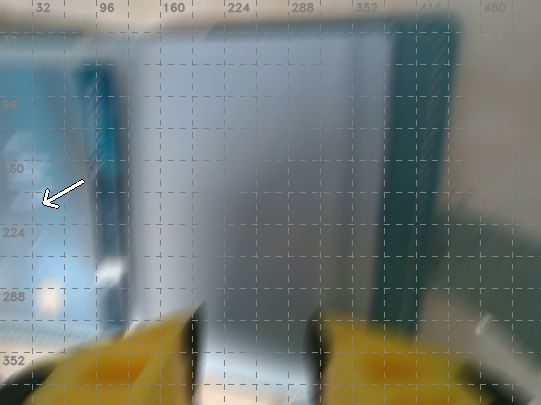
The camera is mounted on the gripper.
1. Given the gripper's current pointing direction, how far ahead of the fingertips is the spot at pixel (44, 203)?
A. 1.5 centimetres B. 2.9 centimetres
B.
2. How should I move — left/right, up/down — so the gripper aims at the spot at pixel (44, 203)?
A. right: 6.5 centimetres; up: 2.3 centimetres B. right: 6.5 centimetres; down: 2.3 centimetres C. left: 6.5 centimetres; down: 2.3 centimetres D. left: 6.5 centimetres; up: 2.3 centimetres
D.
